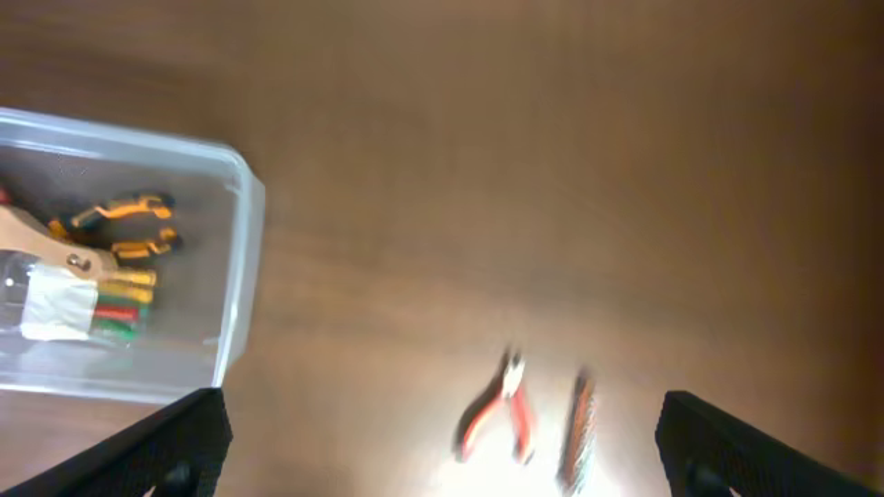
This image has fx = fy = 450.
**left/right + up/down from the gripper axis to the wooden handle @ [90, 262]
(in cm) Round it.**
left by 28 and down by 9

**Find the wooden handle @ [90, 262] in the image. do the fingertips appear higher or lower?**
lower

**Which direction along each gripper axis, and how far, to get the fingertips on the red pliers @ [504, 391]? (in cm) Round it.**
right by 6, down by 24 and forward by 27

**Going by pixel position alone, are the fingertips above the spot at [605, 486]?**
yes

